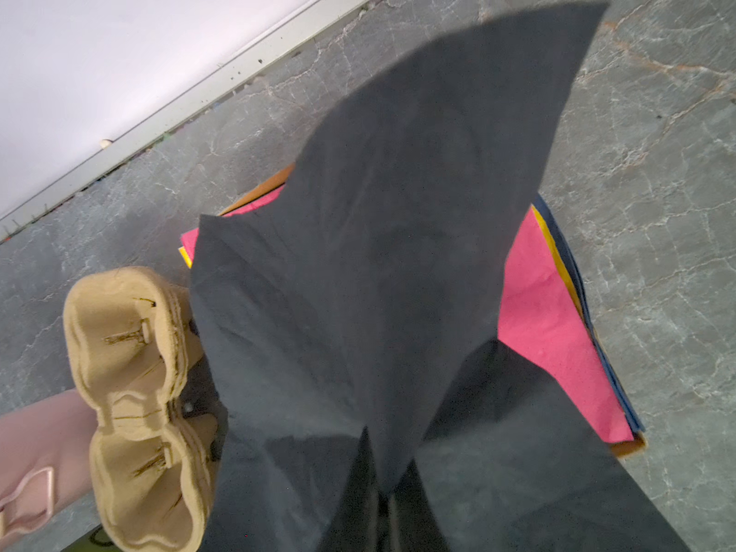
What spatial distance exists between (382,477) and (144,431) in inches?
9.94

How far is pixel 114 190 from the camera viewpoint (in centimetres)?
30.3

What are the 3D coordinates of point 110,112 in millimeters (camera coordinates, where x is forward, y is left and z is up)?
(286, 231, 139)

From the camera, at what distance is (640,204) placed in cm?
18.8

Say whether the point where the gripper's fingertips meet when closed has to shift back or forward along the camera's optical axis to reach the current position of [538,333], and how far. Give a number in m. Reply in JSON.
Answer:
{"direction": "forward", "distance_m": 0.069}

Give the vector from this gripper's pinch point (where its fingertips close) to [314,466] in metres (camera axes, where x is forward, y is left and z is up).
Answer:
(0.018, 0.022, -0.016)

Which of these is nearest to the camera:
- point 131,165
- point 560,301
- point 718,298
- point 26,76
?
point 560,301

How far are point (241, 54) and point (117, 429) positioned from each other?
0.302 metres

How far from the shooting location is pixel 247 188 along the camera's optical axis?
26.3 cm

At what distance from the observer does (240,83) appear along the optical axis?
264 millimetres

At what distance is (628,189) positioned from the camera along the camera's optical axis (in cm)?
18.9

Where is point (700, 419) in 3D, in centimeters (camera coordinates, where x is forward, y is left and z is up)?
(19.0, -21.2, -8.6)

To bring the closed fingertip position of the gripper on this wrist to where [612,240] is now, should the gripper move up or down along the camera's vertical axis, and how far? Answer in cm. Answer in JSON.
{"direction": "up", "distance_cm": 6.9}

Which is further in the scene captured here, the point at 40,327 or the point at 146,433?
the point at 40,327

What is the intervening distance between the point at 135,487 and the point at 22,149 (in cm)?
30.0

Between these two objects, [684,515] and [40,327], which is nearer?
[684,515]

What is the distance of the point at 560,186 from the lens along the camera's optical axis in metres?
0.199

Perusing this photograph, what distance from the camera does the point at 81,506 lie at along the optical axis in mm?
354

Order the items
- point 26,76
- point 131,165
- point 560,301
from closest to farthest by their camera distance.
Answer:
1. point 560,301
2. point 26,76
3. point 131,165

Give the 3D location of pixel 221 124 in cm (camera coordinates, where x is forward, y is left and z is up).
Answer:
(26.5, 12.4, 12.1)

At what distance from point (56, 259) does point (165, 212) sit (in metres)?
0.148

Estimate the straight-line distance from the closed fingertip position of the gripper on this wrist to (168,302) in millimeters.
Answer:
206

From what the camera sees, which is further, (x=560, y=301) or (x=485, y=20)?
(x=485, y=20)

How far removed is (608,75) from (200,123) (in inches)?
12.15

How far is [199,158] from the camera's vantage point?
27.4 cm

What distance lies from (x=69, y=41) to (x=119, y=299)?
0.176 meters

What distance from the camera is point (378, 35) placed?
22.4cm
